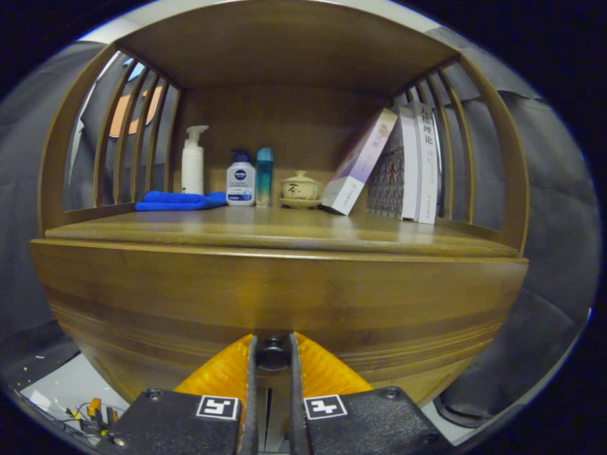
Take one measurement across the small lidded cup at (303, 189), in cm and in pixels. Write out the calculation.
Actual span ~ 7.8 cm
Edge pixels: (281, 188), (319, 190)
Span in the image = sqrt((319 - 281)**2 + (190 - 188)**2) = 38 px
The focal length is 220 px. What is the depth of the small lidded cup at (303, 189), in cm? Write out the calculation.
Distance = focal length * actual span / span in the image = 220 * 7.8 / 38 = 45.2 cm
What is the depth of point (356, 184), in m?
0.321
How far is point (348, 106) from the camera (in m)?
0.434
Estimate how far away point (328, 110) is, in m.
0.445
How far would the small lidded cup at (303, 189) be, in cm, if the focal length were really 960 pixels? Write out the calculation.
Distance = focal length * actual span / span in the image = 960 * 7.8 / 38 = 197.1 cm
